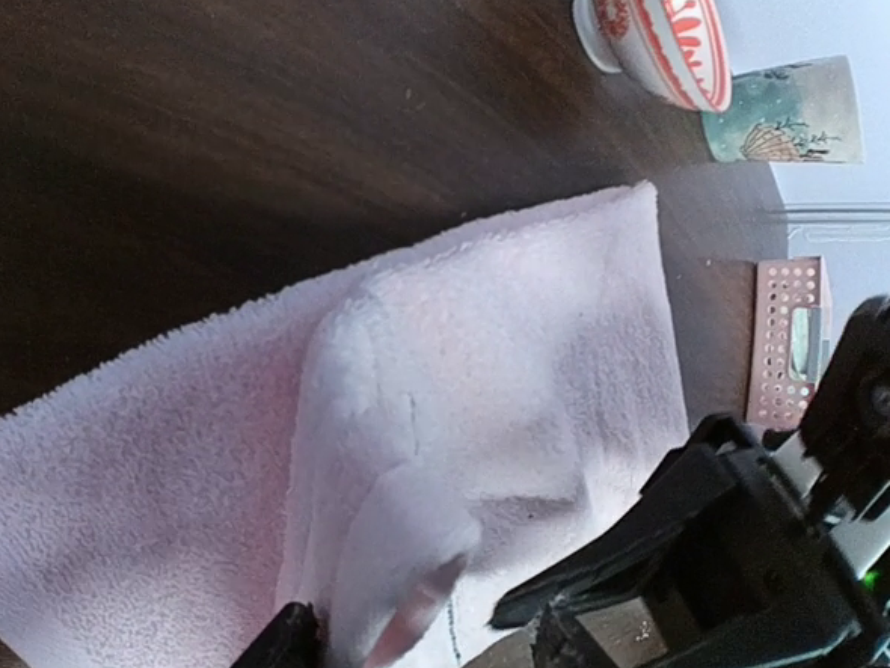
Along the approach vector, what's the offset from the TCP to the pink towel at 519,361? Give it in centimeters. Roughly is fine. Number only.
10
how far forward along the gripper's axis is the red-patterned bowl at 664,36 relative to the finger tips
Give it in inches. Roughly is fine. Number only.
6
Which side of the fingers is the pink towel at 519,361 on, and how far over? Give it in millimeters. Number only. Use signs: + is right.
34
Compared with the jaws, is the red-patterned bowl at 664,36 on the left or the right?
right
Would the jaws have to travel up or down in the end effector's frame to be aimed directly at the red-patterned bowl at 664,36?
up
